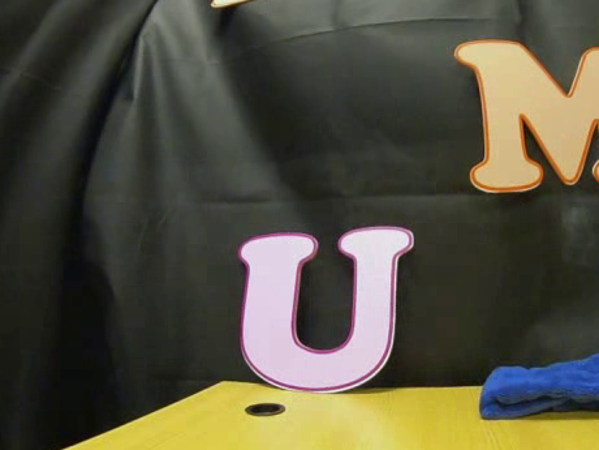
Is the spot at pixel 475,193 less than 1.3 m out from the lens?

Yes

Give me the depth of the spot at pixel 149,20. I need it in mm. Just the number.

782

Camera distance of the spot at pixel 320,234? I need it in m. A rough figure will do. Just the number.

0.69

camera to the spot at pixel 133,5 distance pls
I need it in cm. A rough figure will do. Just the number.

75

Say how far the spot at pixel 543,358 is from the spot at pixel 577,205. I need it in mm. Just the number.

289

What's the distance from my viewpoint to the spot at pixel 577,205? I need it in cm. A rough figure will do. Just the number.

56

